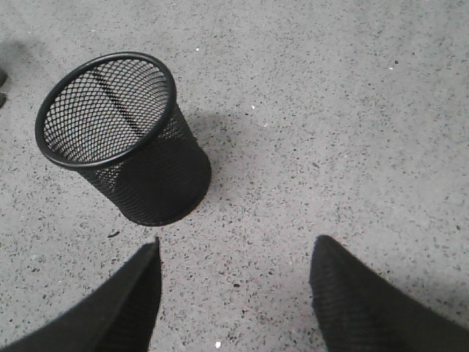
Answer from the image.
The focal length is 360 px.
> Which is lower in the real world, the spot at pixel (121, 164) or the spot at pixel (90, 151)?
It's the spot at pixel (90, 151).
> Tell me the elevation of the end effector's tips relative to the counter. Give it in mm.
The tips are 127 mm up.
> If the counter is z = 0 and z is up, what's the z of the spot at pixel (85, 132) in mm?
Its height is 60 mm.
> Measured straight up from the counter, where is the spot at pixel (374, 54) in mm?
It's 0 mm up.
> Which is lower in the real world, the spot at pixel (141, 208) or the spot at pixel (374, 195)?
It's the spot at pixel (374, 195).
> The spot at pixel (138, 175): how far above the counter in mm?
Its height is 71 mm.
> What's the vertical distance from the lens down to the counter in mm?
The camera is at 241 mm.
